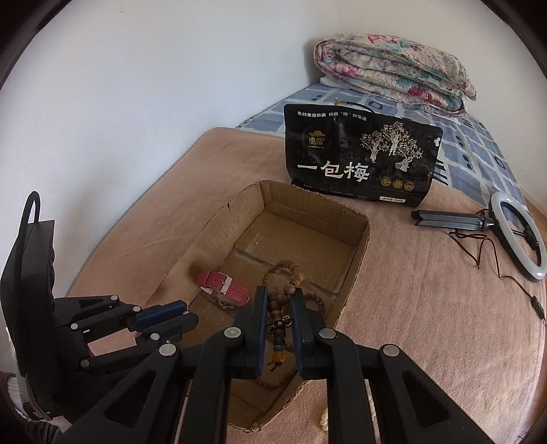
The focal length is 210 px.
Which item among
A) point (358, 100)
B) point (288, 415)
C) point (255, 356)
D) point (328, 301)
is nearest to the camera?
point (255, 356)

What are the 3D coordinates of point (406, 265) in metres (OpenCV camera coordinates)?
(0.183, 0.039, 0.252)

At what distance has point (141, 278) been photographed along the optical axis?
28.2cm

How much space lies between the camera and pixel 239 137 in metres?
0.475

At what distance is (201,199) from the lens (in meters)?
0.366

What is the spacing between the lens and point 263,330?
0.083m

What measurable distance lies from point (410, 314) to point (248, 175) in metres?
0.358

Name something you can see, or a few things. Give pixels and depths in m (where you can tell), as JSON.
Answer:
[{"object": "open cardboard box", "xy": [355, 259]}, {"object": "long brown bead necklace", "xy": [293, 271]}, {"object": "red-strap watch", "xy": [224, 285], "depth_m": 0.204}]

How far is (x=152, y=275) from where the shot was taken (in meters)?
0.284

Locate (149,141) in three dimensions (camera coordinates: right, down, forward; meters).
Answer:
(-0.281, -0.214, 0.371)

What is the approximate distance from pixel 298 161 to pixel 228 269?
190 millimetres

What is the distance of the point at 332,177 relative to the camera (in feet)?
1.018

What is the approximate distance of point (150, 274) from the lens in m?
0.285

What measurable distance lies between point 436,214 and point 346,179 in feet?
0.528

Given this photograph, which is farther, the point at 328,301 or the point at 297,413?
the point at 328,301

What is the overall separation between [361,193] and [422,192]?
0.345 ft

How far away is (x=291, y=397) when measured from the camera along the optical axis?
5.23 inches

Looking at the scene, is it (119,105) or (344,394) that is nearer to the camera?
(344,394)
